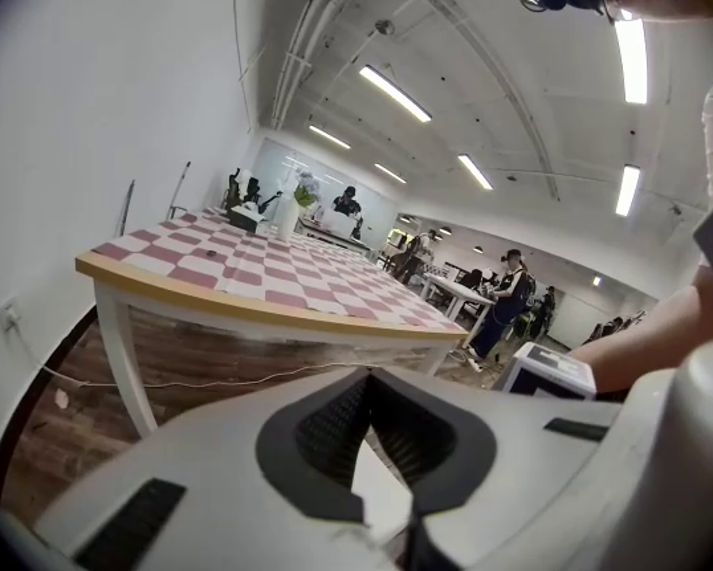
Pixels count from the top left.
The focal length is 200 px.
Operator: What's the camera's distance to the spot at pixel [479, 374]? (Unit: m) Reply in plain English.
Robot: Along the camera's viewing axis, the spot at pixel [479, 374] is 1.93 m out.
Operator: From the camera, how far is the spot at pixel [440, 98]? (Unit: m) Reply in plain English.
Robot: The camera is separated from the spot at pixel [440, 98] by 2.21 m.
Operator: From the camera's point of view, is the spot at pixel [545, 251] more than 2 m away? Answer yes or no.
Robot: yes
